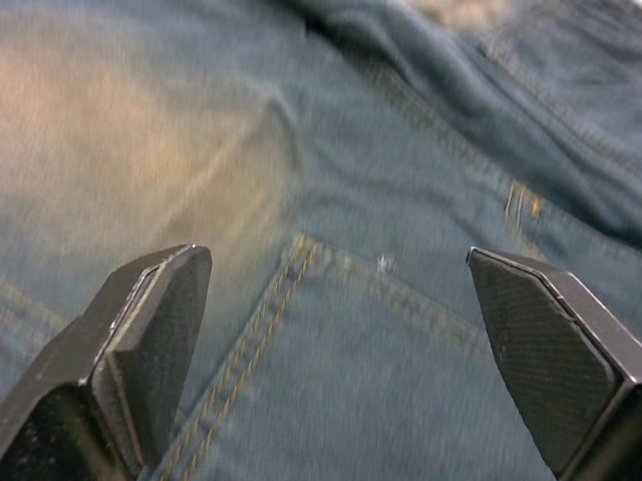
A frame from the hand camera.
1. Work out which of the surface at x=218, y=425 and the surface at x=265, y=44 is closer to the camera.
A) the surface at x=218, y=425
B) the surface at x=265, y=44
A
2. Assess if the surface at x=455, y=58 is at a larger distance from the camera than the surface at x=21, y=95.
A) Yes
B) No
A
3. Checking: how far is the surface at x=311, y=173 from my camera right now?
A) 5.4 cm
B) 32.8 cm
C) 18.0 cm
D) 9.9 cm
C
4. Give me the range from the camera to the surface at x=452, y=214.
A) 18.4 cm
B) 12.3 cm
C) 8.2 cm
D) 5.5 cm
A
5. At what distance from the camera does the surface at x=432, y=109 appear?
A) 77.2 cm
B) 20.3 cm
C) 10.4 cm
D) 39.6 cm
B
